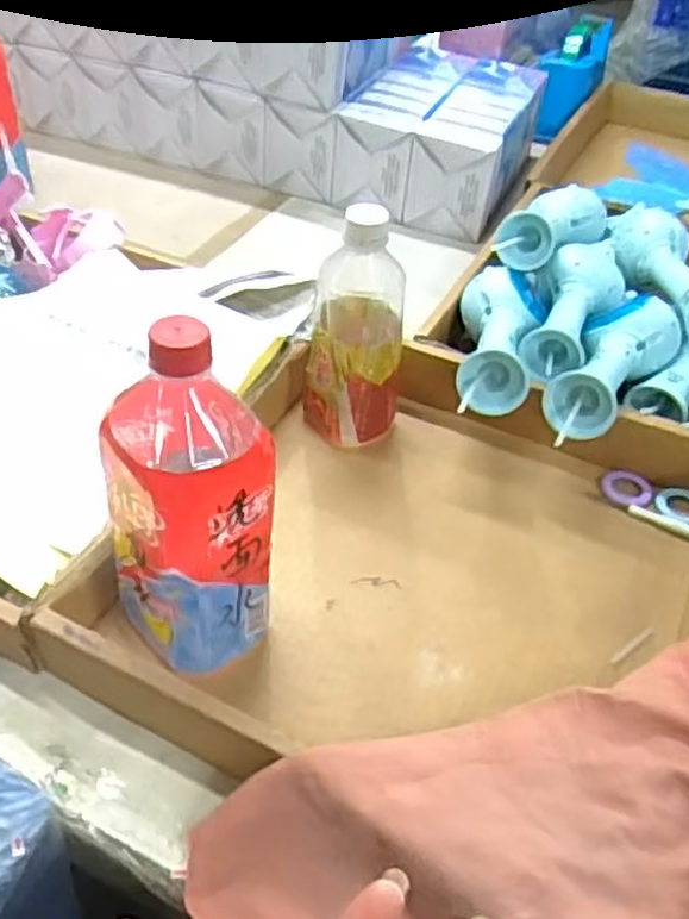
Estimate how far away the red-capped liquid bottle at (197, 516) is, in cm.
45.9
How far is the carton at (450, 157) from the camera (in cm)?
98.4
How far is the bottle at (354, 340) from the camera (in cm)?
63.2
